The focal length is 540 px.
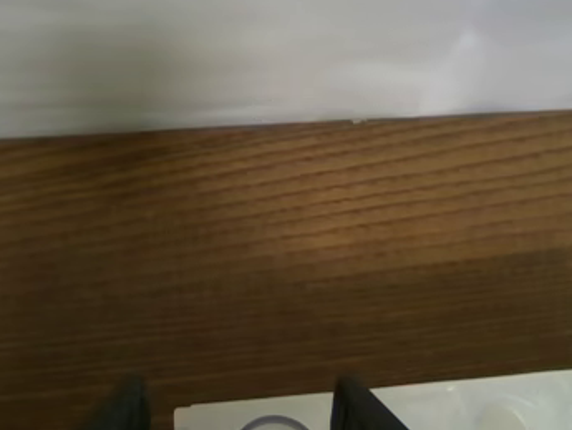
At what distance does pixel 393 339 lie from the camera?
234mm

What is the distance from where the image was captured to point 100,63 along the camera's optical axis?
223 mm

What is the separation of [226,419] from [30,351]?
0.417 feet

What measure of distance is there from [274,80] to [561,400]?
0.171 metres

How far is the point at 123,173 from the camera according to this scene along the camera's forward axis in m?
0.255

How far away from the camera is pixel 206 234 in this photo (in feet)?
0.805

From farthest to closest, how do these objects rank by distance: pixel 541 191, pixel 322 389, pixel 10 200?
pixel 541 191
pixel 10 200
pixel 322 389

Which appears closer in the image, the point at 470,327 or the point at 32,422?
the point at 32,422

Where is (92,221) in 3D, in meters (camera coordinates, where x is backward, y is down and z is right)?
(-0.242, 0.003, -0.090)

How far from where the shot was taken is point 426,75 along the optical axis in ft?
0.859

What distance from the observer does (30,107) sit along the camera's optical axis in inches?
9.53

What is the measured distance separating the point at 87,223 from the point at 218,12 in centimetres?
11.1

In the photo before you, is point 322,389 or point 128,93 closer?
point 322,389

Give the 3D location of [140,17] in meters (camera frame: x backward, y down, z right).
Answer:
(-0.204, -0.077, -0.057)

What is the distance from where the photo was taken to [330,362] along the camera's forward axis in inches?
8.91

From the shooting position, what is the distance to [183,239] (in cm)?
24.3

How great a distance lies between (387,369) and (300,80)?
13.3cm

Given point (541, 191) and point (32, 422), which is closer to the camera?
point (32, 422)

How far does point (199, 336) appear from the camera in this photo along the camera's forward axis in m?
0.224

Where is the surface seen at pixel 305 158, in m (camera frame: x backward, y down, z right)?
(-0.270, -0.028, 0.009)

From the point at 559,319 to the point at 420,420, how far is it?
146mm

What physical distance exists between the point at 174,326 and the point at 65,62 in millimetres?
121

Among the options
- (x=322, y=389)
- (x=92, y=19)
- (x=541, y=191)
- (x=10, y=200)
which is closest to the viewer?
(x=92, y=19)
